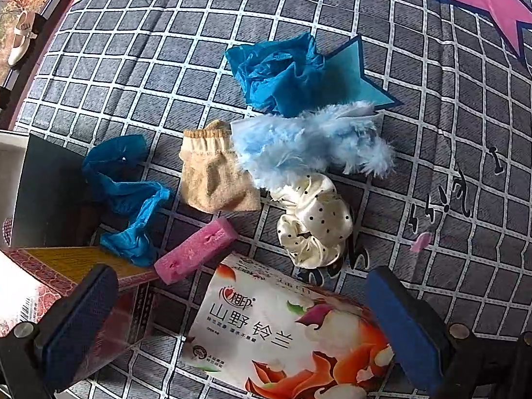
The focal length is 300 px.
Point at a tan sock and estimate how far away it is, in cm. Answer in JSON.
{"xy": [215, 174], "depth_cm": 25.5}
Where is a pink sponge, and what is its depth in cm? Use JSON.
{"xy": [196, 250], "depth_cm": 23.2}
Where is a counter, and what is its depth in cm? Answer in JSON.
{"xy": [455, 120], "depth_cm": 24.8}
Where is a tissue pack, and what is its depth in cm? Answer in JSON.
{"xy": [290, 339], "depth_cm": 18.8}
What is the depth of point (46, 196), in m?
0.251
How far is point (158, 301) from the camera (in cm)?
27.1
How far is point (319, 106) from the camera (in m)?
0.257
